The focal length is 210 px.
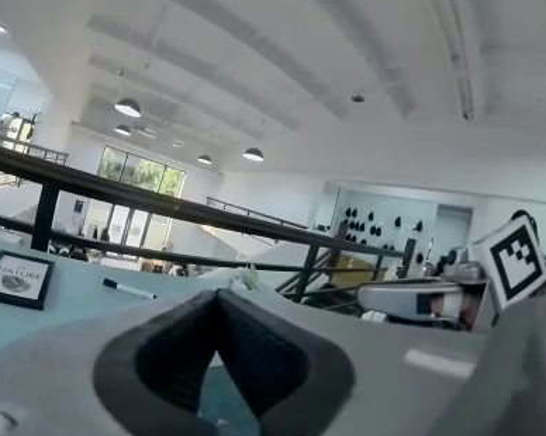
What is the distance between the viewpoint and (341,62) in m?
2.99

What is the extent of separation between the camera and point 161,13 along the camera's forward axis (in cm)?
203.2

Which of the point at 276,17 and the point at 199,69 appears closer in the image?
the point at 276,17

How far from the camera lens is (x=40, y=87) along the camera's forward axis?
6.650 ft

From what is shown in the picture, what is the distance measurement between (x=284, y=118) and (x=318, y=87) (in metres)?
1.33

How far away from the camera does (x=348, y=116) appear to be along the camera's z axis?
14.914 feet

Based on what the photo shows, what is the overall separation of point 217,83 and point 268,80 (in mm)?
1057

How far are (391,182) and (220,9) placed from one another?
13.700 feet

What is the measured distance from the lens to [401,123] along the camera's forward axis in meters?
3.97

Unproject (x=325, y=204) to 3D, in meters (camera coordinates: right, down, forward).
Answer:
(1.347, -0.323, 5.516)

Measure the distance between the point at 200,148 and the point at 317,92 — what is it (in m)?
4.01

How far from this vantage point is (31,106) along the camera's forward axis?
6.647ft

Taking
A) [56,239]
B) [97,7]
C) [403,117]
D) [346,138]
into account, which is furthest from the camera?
[346,138]

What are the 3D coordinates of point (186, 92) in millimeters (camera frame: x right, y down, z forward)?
(-1907, -2937, 4087)

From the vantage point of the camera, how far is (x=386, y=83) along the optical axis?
311.8 cm

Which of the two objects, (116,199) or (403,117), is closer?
(116,199)

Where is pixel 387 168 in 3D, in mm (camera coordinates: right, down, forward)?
(2277, -907, 4039)

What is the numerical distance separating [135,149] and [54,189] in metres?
5.86

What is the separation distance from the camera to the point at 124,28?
2.19m

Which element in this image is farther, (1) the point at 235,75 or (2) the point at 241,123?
(2) the point at 241,123

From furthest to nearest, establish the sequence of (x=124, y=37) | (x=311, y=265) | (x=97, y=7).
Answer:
(x=124, y=37)
(x=97, y=7)
(x=311, y=265)

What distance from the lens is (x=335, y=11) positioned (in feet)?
6.57

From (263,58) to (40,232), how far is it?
12.444 feet
